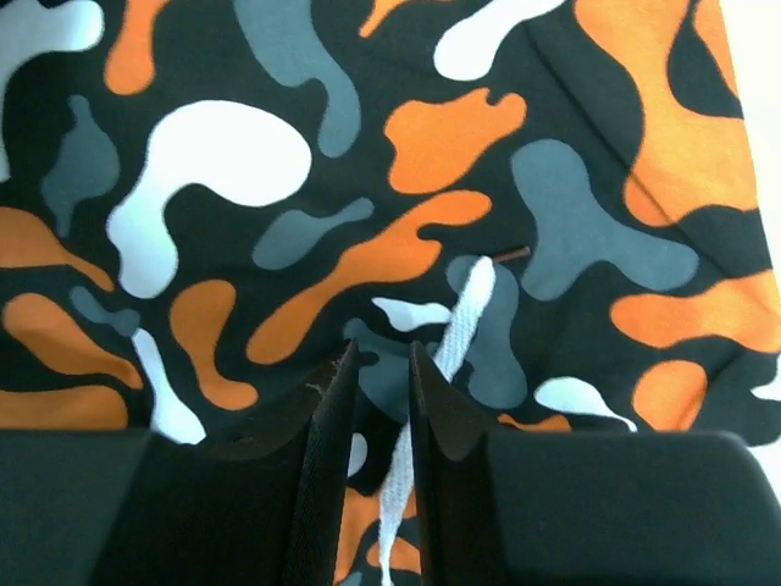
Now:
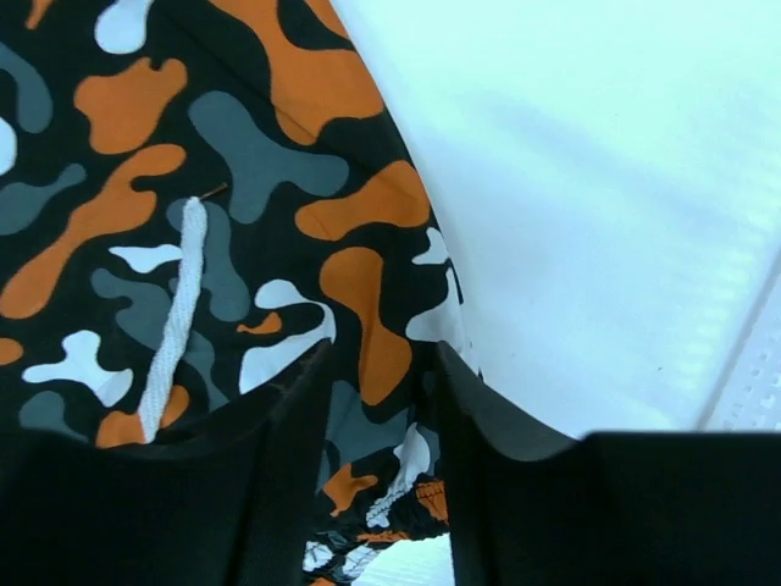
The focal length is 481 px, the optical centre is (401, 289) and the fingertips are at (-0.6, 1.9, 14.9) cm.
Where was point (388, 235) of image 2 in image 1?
[727, 353]
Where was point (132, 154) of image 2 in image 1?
[430, 196]
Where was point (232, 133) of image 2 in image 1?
[555, 192]
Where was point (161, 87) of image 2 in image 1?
[490, 125]
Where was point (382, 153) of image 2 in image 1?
[752, 256]
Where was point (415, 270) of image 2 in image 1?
[750, 402]
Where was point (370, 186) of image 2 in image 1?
[721, 291]
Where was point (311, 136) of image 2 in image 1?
[667, 217]
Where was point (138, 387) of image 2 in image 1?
[376, 464]
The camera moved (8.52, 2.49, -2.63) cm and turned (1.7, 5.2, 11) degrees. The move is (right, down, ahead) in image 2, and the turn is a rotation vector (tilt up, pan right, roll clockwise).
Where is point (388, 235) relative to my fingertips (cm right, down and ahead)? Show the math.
Same point in image 1: (727, 353)
Lens distortion: small
Corrected for the turn = (727, 353) rotated by (-1.7, -5.2, -11) degrees = (675, 307)
Parallax in x = 675 − 388 = 287 px
Pixels from centre = 675 − 401 = 274 px
Depth = (focal length × move right − pixels from centre × move ahead) ÷ parallax = (481 × 8.52 − 274 × (-2.63)) ÷ 287 = (4098.12 − (-720.62)) ÷ 287 = 4818.74 ÷ 287 = 16.8 cm
Right of the camera = (x − centre x) × depth ÷ focal length = (388 − 401) × 16.8 ÷ 481 = -0.5 cm
Down from the camera = (y − centre y) × depth ÷ focal length = (235 − 289) × 16.8 ÷ 481 = -1.9 cm
Offset = (right, down, depth) − fingertips = (-0.5, -1.9, 16.8) − (-0.6, 1.9, 14.9) = (0.1, -3.8, 1.9) cm
If I closed now, would that point be between the fingertips? no
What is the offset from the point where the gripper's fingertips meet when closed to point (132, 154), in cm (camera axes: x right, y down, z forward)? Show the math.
Same point in image 1: (430, 196)
Lens distortion: small
Corrected for the turn = (430, 196) rotated by (-1.7, -5.2, -11) degrees = (370, 211)
Parallax in x = 370 − 132 = 238 px
Pixels from centre = 370 − 401 = -31 px
Depth = (focal length × move right − pixels from centre × move ahead) ÷ parallax = (481 × 8.52 − (-31) × (-2.63)) ÷ 238 = (4098.12 − 81.53) ÷ 238 = 4016.59 ÷ 238 = 16.9 cm
Right of the camera ≈ -9.6 cm
Down from the camera ≈ -4.8 cm
Offset = (right, down, depth) − fingertips = (-9.6, -4.8, 16.9) − (-0.6, 1.9, 14.9) = (-9.0, -6.7, 2.0) cm
If I closed now, would that point be between the fingertips? no
